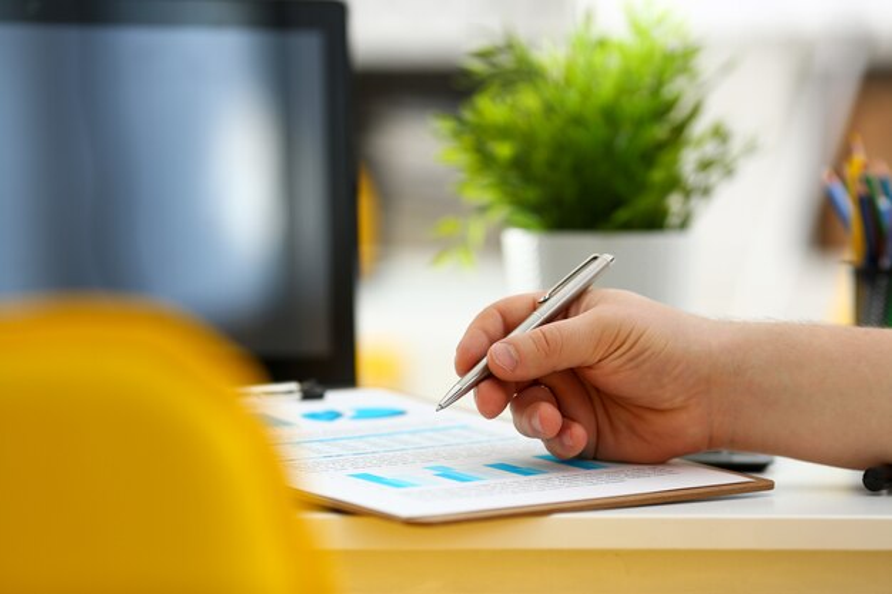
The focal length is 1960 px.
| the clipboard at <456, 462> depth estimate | 100 cm |
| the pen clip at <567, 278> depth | 105 cm |
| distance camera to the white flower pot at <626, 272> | 135 cm |
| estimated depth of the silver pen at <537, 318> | 104 cm |
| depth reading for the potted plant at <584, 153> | 137 cm |
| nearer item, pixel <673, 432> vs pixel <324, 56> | Pixel <673, 432> |
